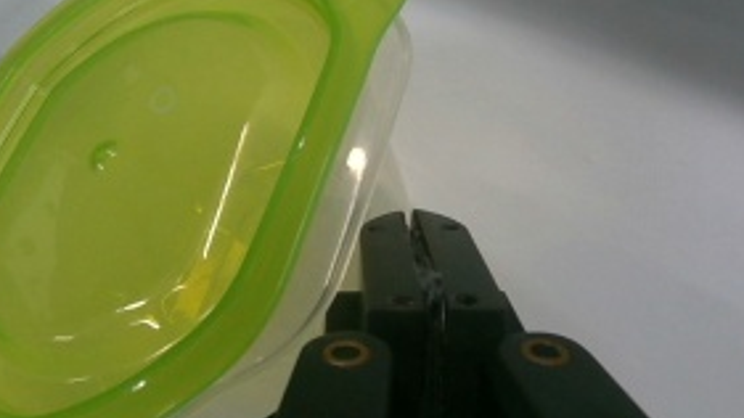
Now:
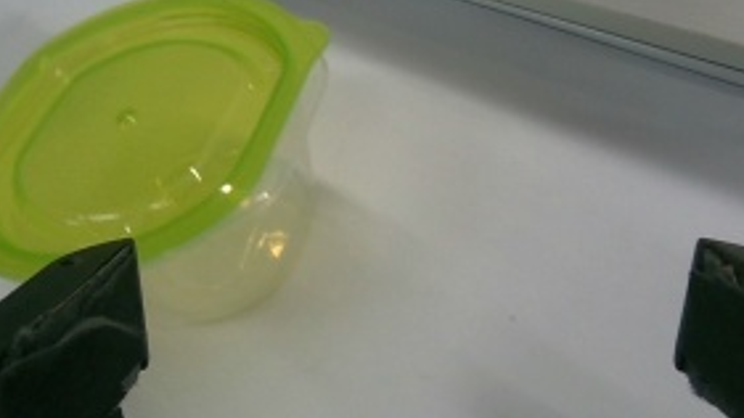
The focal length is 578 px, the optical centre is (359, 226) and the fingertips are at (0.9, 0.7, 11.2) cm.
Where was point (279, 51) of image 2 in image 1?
[323, 13]
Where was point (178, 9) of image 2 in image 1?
out of view
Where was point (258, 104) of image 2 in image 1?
[296, 106]
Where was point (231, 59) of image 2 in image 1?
[256, 35]
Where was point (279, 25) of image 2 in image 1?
out of view
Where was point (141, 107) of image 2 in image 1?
[128, 133]
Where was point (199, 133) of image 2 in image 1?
[209, 167]
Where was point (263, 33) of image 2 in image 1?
out of view
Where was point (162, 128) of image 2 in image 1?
[155, 165]
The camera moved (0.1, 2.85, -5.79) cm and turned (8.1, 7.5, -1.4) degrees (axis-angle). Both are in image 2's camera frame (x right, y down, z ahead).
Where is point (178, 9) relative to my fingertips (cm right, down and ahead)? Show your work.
Match in image 1: out of view, so can't triangulate
Estimated depth ≈ 18.2 cm
Right of the camera = (x - centre x) · depth / focal length = (178 - 359) · 18.2 / 578 = -5.7 cm
Down from the camera = (y - centre y) · depth / focal length = (9 - 226) · 18.2 / 578 = -6.8 cm
Offset = (right, down, depth) - fingertips = (-5.7, -6.8, 18.2) - (0.9, 0.7, 11.2) = (-6.6, -7.5, 7.0) cm
Would the fingertips close on that exact spot? no
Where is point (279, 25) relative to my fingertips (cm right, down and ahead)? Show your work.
Match in image 1: out of view, so can't triangulate
Estimated depth ≈ 16.4 cm
Right of the camera = (x - centre x) · depth / focal length = (279 - 359) · 16.4 / 578 = -2.3 cm
Down from the camera = (y - centre y) · depth / focal length = (25 - 226) · 16.4 / 578 = -5.7 cm
Offset = (right, down, depth) - fingertips = (-2.3, -5.7, 16.4) - (0.9, 0.7, 11.2) = (-3.2, -6.4, 5.2) cm
Would the fingertips close on that exact spot? no
